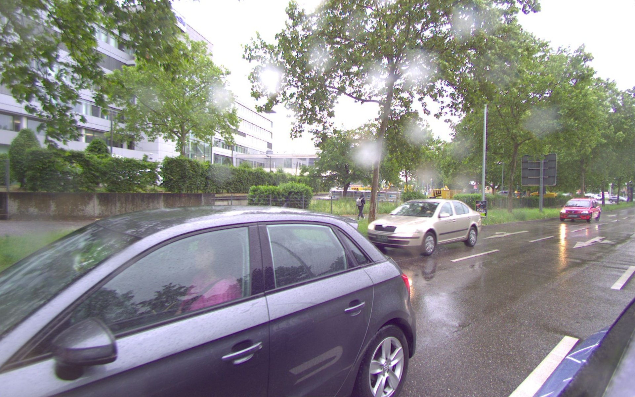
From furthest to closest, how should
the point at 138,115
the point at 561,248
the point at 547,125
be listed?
the point at 138,115 > the point at 547,125 > the point at 561,248

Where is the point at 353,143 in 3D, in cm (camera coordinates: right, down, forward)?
(466, -584, 3848)

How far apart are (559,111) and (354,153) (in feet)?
53.9

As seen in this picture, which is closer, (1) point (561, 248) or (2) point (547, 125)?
(1) point (561, 248)

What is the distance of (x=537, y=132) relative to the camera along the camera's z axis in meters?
25.7

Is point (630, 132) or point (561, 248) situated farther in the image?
point (630, 132)

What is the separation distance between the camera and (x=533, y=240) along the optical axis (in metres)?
11.5

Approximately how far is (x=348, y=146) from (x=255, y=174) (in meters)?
10.8

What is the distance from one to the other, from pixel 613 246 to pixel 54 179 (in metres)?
20.9

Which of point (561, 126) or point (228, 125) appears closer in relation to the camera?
point (561, 126)

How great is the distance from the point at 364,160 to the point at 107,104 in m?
26.2

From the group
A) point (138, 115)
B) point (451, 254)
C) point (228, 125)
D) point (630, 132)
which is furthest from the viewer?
point (630, 132)

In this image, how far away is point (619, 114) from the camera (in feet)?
114

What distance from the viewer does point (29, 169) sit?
44.8 ft

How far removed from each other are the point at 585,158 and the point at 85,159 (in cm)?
5132

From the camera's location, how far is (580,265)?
730 centimetres

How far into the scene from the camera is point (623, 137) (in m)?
34.1

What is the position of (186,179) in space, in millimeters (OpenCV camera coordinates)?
(-6958, -783, 17961)

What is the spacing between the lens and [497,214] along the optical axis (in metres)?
19.7

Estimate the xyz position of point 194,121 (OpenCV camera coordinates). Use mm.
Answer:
(-9502, -5683, 26387)

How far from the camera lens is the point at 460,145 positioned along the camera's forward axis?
25627 mm

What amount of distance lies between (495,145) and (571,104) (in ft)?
15.1

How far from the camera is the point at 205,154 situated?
65.9 meters
